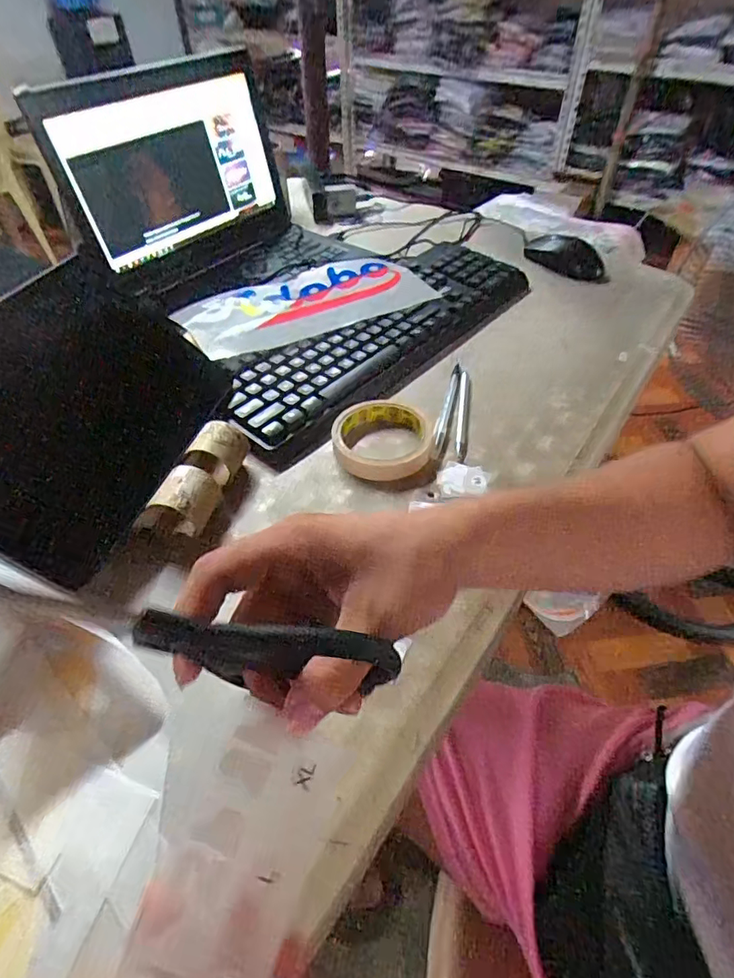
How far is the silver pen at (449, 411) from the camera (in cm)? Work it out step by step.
Opposite edges: (457, 362), (437, 459)
True span across the line of sight ~ 10.0 cm
Span in the image = sqrt((457 - 437)**2 + (459 - 362)**2) = 99 px
Focal length ~ 520 px
Depth = focal length * true span / span in the image = 520 * 10.0 / 99 = 52.5 cm
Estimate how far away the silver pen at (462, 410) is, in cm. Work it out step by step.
Opposite edges: (466, 371), (460, 463)
True span across the line of sight ~ 9.3 cm
Span in the image = sqrt((466 - 460)**2 + (463 - 371)**2) = 92 px
Depth = focal length * true span / span in the image = 520 * 9.3 / 92 = 52.6 cm
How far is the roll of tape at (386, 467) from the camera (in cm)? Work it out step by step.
Opposite edges: (331, 441), (433, 441)
True span across the line of sight ~ 9.6 cm
Span in the image = 433 - 331 = 102 px
Depth = focal length * true span / span in the image = 520 * 9.6 / 102 = 48.9 cm
